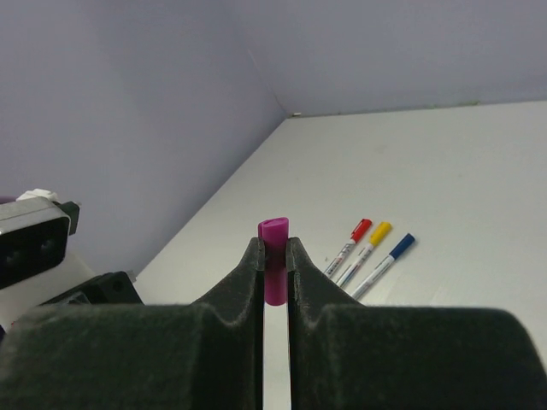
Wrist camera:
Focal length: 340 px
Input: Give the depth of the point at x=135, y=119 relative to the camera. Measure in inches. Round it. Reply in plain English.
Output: Looking through the camera, the point at x=135, y=119 is about 29 inches away.
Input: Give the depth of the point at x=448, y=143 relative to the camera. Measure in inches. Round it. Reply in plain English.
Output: Looking through the camera, the point at x=448, y=143 is about 21 inches away.
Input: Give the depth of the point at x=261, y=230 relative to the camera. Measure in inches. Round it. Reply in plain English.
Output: Looking through the camera, the point at x=261, y=230 is about 6 inches away.
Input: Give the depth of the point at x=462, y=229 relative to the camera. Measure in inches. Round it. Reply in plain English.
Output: Looking through the camera, the point at x=462, y=229 is about 16 inches away.
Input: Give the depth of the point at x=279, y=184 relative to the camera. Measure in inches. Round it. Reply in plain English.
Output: Looking through the camera, the point at x=279, y=184 is about 28 inches away.
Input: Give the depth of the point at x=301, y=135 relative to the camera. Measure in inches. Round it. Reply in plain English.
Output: Looking through the camera, the point at x=301, y=135 is about 33 inches away.
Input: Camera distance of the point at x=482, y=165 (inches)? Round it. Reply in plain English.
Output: The photo places the point at x=482, y=165 at a depth of 18 inches.
